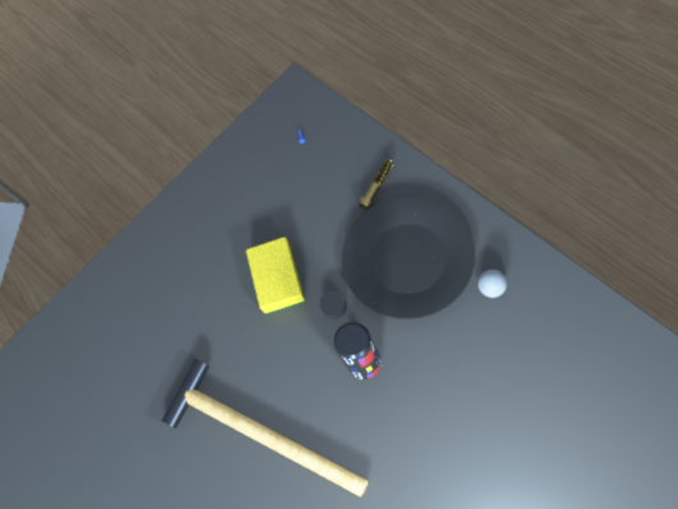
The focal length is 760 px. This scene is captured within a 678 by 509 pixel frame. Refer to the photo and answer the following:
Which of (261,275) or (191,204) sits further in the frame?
(191,204)

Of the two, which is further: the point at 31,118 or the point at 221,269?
the point at 31,118

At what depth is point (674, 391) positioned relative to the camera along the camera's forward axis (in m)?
1.114

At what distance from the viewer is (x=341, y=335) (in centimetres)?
108.1

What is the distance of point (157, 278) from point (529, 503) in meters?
0.692

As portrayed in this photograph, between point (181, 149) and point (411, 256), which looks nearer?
point (411, 256)

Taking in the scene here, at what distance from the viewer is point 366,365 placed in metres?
1.120

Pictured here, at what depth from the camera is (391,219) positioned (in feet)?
4.173

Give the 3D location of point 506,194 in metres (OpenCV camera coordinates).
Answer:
(0.427, -0.155, 1.978)

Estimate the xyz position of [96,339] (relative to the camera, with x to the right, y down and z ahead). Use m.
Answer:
(-0.419, 0.147, 1.289)

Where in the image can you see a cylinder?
[333, 304]

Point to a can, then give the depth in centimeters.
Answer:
(358, 350), 106.9 centimeters

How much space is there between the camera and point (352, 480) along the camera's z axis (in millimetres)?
1112

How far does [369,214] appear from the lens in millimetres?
1273

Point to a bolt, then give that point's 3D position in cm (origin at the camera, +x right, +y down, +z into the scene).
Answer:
(375, 186), at (6.2, -11.5, 128.7)

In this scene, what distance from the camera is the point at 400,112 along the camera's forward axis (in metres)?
2.120

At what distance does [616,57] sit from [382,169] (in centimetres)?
108.7

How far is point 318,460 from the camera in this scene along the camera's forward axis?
1131 millimetres

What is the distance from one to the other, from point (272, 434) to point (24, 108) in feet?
5.510

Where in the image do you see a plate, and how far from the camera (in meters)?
(408,257), 1.247 meters

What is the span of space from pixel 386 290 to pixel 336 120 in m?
0.341
